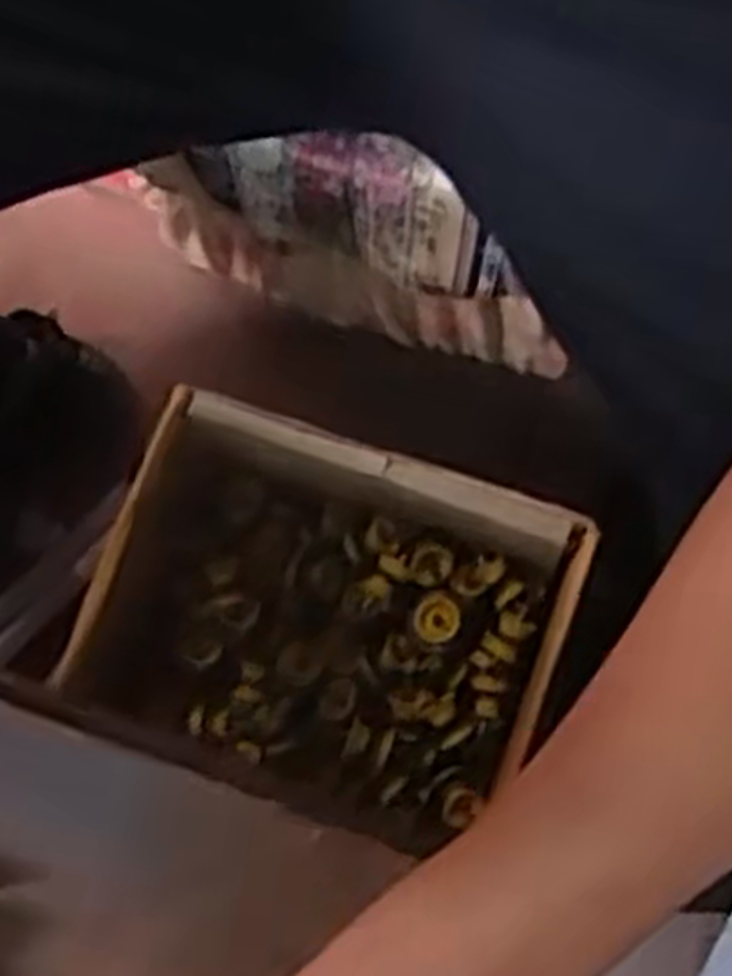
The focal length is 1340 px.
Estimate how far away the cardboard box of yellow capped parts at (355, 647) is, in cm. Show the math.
Edges: (106, 536), (543, 703)
Real size ≈ 25.7 cm
Apparent size = sqrt((543 - 106)^2 + (703 - 536)^2) = 468 px
Distance = focal length * real size / apparent size = 1340 * 25.7 / 468 = 73.6 cm
